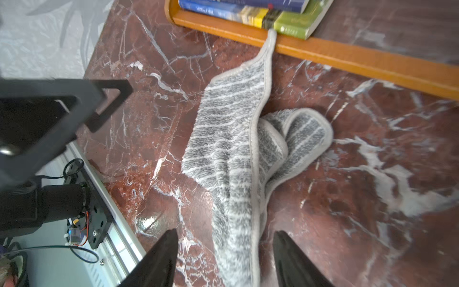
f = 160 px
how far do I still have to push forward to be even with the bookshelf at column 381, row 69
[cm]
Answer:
about 8.2 centimetres
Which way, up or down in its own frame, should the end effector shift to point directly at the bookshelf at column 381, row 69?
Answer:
up
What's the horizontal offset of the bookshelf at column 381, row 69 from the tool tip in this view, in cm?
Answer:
right by 12.8 centimetres
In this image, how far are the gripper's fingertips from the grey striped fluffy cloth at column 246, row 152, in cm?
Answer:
about 7.8 centimetres
